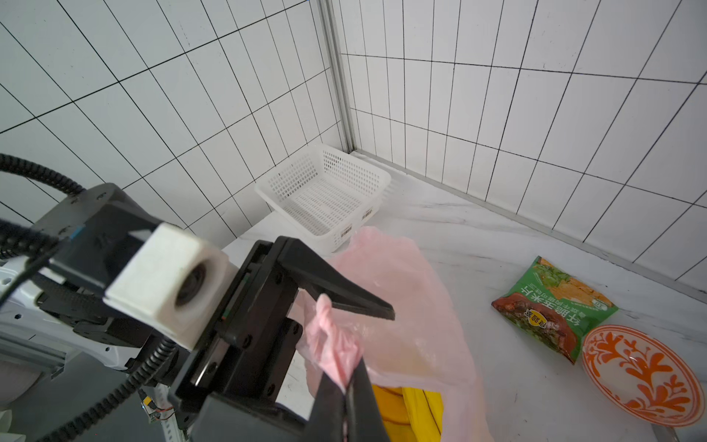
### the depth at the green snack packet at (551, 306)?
17.0 inches

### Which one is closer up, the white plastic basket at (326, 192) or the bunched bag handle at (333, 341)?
the bunched bag handle

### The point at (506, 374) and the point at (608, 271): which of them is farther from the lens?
the point at (608, 271)

